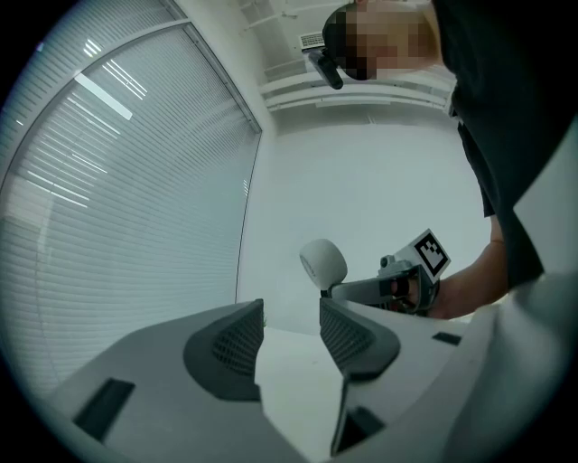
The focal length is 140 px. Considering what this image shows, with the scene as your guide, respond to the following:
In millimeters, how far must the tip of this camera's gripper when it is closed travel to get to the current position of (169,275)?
592

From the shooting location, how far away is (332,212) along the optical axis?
0.962m

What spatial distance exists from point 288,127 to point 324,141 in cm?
51.5

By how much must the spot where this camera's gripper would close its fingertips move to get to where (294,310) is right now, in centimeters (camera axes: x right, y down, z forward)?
(3.0, 49.3, 74.3)

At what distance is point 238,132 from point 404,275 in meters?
1.149

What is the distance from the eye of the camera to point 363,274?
0.799 meters

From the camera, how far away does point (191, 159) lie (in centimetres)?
51.2

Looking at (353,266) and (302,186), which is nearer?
(353,266)

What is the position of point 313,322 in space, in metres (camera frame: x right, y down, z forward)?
(0.162, 0.609, 0.799)

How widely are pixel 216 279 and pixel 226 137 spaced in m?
0.856

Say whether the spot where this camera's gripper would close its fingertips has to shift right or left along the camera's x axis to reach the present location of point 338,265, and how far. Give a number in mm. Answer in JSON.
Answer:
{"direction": "right", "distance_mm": 52}

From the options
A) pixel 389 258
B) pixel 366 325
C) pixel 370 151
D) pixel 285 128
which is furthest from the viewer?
pixel 285 128

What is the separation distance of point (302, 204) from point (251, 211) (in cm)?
39.4

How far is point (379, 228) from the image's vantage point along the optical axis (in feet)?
2.757

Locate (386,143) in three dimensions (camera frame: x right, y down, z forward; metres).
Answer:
(0.897, -0.812, 0.980)

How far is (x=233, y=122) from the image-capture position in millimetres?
760

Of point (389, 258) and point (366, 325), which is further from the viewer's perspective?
point (389, 258)

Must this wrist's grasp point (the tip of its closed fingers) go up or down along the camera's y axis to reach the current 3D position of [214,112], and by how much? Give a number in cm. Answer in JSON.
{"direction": "up", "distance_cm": 75.0}

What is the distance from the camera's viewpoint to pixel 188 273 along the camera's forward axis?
0.514 m

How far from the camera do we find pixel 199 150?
54.7 centimetres

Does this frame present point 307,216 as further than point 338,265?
Yes

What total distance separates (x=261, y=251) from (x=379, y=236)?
86.5 cm

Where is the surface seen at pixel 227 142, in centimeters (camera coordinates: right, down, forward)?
(-39.3, -55.9, 73.0)

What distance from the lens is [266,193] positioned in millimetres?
1167

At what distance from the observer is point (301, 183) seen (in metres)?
1.103

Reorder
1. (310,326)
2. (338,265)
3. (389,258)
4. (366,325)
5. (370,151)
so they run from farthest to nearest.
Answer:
(370,151)
(310,326)
(389,258)
(338,265)
(366,325)

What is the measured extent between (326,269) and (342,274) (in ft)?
0.080
